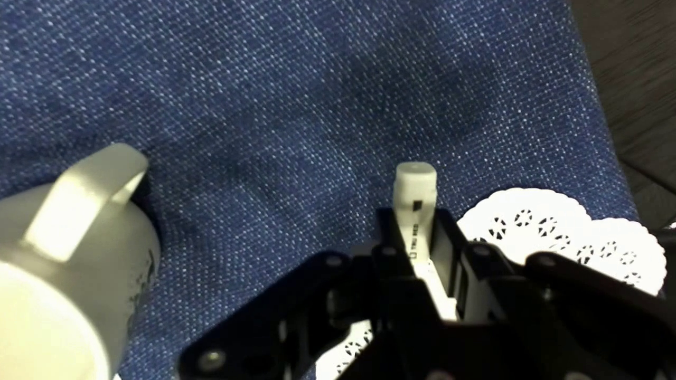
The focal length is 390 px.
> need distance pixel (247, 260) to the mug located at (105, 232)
8.6 cm
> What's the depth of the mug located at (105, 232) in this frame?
16.9 cm
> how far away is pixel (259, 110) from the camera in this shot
20.6 cm
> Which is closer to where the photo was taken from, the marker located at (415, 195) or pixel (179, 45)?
the marker located at (415, 195)
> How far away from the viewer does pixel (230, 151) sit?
21.2 cm
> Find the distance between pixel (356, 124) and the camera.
21.6 cm
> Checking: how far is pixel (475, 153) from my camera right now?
23.1 cm
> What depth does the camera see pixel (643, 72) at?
111.5 cm
